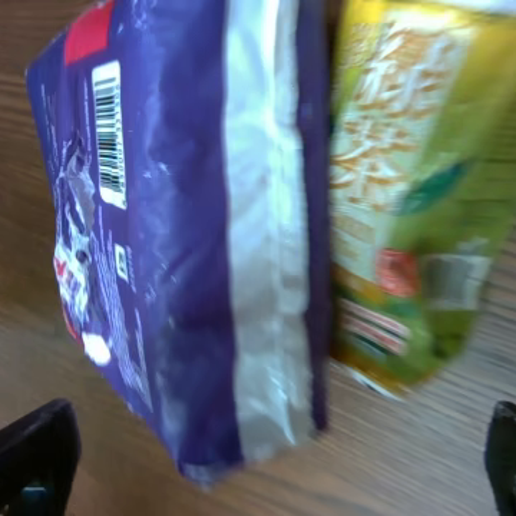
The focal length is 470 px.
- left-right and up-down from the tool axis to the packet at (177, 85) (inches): left: 0.9; up: 2.5
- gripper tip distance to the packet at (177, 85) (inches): 2.9
